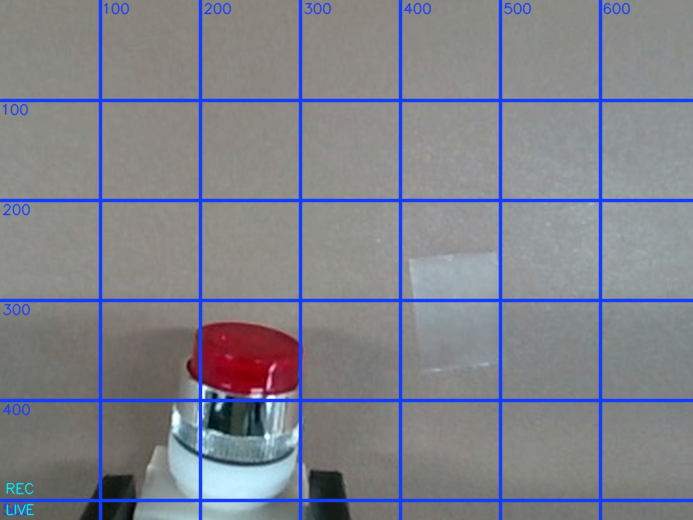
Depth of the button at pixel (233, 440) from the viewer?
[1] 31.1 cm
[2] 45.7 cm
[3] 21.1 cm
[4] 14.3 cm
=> [4]
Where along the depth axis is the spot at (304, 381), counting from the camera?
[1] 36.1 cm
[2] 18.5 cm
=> [2]
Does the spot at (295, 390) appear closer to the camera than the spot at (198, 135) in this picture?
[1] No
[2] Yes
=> [2]
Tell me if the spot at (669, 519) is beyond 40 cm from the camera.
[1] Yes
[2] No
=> [2]
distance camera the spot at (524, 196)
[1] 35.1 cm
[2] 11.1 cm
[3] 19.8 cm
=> [3]
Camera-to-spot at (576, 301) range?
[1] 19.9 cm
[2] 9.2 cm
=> [1]
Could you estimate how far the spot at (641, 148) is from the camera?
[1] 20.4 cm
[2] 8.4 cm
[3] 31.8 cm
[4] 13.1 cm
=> [1]
